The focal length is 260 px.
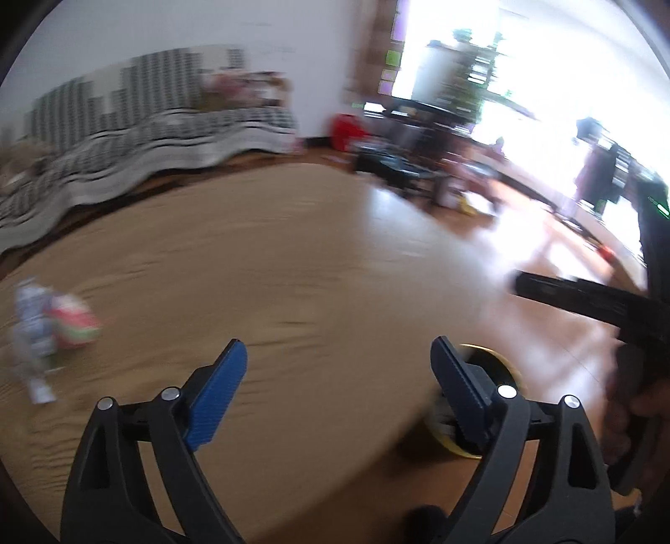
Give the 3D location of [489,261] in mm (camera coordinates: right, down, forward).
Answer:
(835, -60, 1215)

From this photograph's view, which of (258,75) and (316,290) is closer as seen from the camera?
(316,290)

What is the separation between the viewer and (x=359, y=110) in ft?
7.520

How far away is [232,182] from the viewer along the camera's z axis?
0.470 metres

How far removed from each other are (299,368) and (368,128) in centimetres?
281.6

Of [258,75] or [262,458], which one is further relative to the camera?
[258,75]

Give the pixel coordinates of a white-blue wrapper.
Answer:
(31, 334)

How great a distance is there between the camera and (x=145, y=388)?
0.167 meters

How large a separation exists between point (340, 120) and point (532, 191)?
2.530 meters

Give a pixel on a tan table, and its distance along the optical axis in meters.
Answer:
(272, 250), 0.328 meters

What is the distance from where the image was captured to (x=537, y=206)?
2.372m

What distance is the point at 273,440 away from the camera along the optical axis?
16.4 centimetres

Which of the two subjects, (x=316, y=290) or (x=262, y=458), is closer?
(x=262, y=458)

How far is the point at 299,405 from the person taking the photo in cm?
18.9

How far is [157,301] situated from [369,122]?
279.9 centimetres

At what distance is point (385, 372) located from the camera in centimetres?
22.2

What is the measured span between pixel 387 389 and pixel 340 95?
8.368 ft

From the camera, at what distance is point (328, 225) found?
388mm

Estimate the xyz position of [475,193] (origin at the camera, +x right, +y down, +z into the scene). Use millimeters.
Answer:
(1045, -592, 1654)
